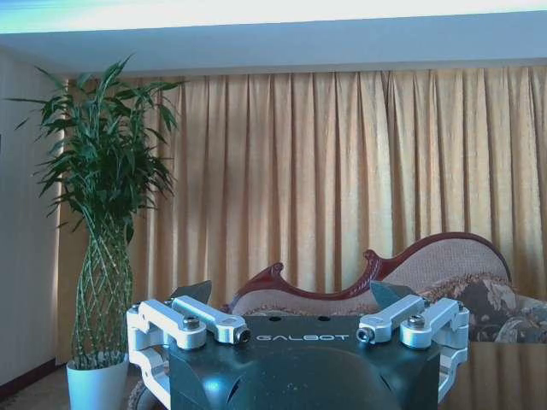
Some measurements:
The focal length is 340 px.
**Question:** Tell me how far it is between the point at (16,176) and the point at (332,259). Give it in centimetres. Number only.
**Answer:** 231.9

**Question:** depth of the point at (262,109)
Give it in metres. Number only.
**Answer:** 2.683

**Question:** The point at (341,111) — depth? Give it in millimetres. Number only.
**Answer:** 2637

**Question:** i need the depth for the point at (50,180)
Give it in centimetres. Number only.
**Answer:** 187.6

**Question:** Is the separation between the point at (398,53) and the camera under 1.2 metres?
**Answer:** Nope.

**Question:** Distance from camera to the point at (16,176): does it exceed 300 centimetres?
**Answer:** Nope.

